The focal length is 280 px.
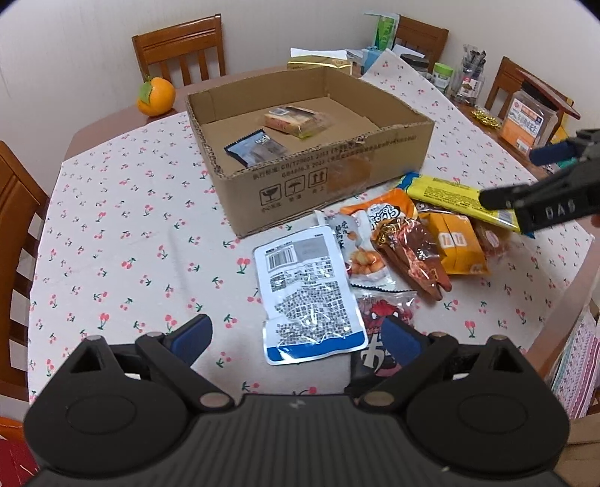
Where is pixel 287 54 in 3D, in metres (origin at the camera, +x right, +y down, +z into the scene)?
(-0.044, -0.993, 1.152)

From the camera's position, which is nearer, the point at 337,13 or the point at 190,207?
the point at 190,207

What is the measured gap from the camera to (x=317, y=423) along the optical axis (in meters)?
0.052

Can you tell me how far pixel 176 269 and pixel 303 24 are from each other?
140.1 centimetres

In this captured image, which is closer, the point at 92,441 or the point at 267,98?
the point at 92,441

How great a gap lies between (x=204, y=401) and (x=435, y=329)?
20.8 centimetres

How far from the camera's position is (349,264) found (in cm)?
23.1

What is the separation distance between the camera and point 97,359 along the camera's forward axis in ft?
0.241

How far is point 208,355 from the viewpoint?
0.653ft

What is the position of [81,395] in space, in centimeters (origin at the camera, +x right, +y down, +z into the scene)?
(-5.5, 3.7, 4.8)

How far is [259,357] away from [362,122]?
0.347 meters

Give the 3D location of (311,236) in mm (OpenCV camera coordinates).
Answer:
(13, -13, 243)

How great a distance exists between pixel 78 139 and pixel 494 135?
0.894 m

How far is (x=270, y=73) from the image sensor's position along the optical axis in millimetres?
378

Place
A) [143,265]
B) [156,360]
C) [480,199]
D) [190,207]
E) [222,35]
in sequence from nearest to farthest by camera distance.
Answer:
[156,360]
[480,199]
[143,265]
[190,207]
[222,35]

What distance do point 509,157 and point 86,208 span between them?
698 millimetres

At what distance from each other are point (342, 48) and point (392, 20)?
1.207 ft

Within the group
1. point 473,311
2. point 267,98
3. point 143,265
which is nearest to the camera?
point 473,311

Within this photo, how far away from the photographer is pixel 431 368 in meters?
0.070

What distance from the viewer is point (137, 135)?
1.334 ft

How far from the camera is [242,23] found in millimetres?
932

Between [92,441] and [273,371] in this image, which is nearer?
[92,441]

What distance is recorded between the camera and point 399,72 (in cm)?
50.6
